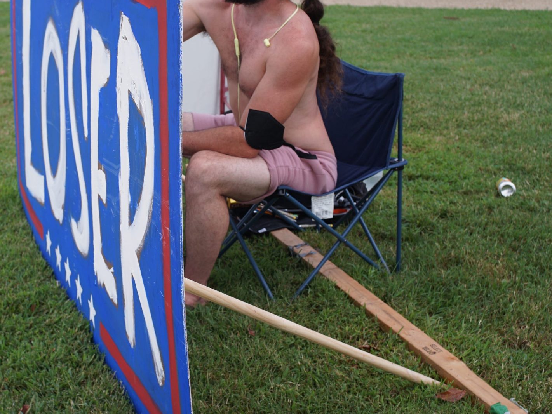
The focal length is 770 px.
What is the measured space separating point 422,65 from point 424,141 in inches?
83.0

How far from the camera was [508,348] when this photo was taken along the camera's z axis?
309 centimetres

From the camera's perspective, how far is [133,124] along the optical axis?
7.08ft

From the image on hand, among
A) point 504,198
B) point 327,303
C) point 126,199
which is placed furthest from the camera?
point 504,198

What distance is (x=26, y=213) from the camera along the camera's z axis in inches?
160

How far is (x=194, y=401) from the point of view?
2.73 metres

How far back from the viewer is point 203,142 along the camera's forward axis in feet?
10.6

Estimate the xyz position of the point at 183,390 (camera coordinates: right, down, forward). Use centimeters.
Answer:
(-25, 49, 207)

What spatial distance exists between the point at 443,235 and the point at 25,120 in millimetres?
2173

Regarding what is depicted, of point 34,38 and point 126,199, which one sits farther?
point 34,38

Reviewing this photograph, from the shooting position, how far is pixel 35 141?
3.54m

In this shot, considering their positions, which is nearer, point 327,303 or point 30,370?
point 30,370

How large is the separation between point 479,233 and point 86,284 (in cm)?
205

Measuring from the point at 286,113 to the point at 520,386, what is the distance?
1314 mm

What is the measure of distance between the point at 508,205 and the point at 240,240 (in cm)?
178

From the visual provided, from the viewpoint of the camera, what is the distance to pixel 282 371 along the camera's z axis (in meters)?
2.91

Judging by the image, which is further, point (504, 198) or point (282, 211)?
point (504, 198)

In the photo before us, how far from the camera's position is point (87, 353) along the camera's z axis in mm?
2964

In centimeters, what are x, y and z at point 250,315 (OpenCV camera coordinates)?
(-8, 35, 252)

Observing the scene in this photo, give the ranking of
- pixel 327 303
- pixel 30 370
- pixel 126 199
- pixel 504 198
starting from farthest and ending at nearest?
pixel 504 198 > pixel 327 303 > pixel 30 370 > pixel 126 199

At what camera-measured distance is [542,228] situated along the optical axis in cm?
401

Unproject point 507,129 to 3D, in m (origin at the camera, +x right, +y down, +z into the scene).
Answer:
(1.58, -0.53, 5.44)

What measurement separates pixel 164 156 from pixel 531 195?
2.95 meters
